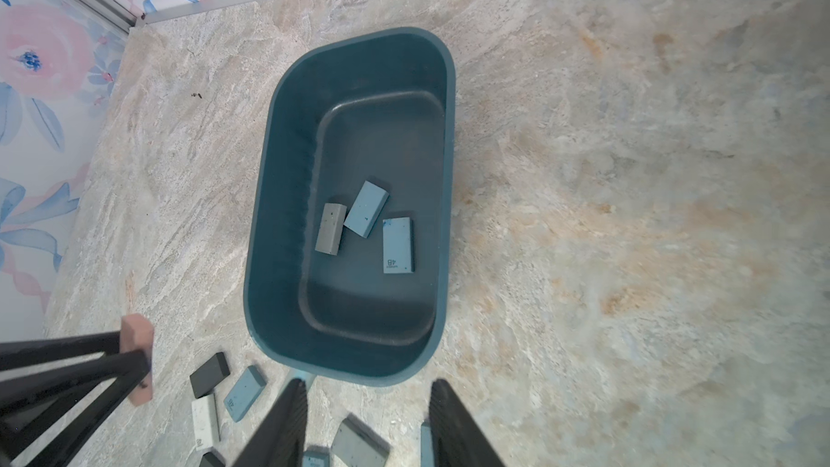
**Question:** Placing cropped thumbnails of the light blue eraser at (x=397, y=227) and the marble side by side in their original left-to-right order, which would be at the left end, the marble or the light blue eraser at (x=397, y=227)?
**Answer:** the light blue eraser

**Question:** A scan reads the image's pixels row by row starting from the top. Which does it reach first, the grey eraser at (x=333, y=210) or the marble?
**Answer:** the grey eraser

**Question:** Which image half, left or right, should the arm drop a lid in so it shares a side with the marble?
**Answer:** right

